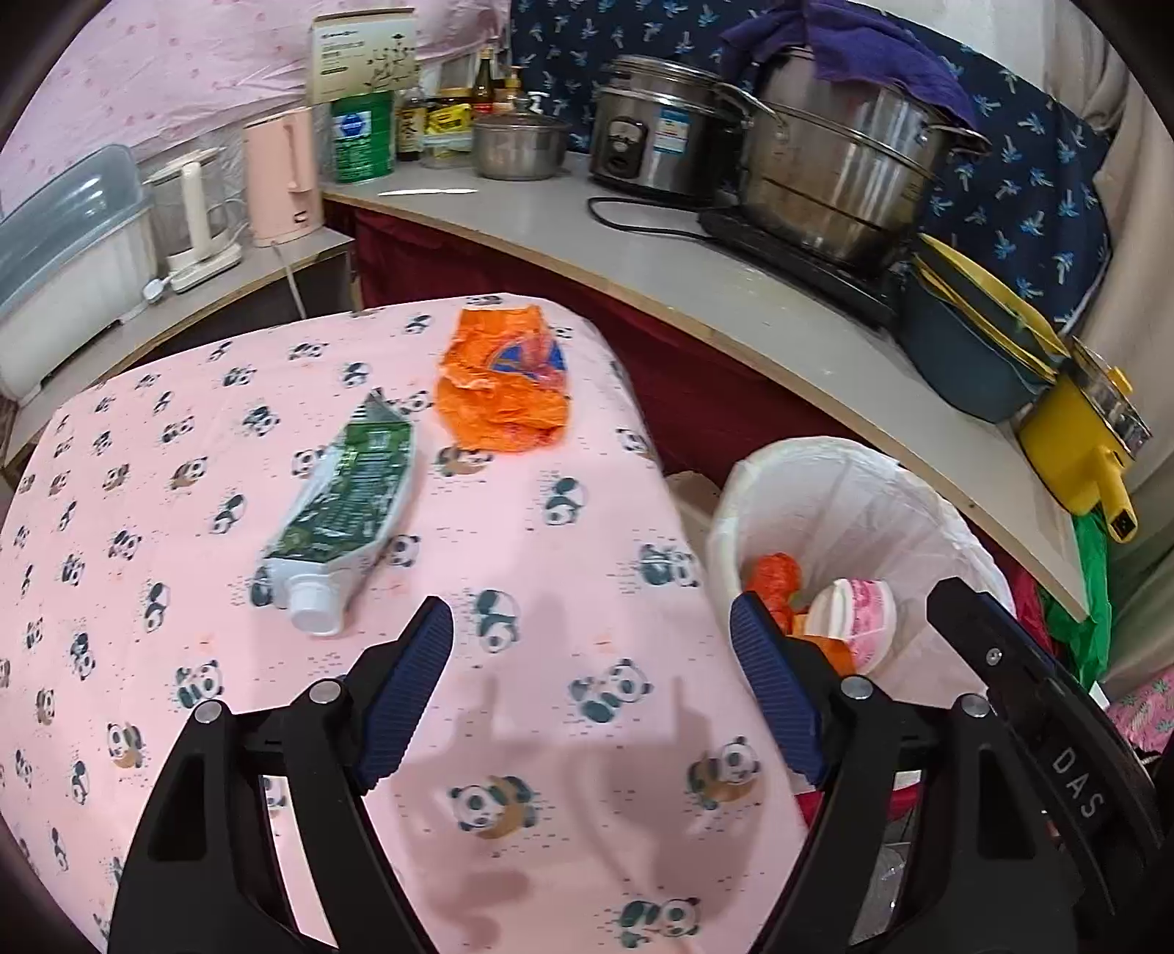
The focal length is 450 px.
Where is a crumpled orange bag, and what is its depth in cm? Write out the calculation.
Position in the image: (507, 390)
Edge pixels: (435, 382), (567, 377)
Size in pixels = √((567 − 435)² + (382 − 377)²) = 132 px
Actual size ≈ 9.2 cm
Distance from the camera = focal length × actual size ÷ size in pixels = 450 × 9.2 ÷ 132 = 31.4 cm
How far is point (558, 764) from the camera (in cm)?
16.6
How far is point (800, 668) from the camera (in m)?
0.080
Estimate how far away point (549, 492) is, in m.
0.263
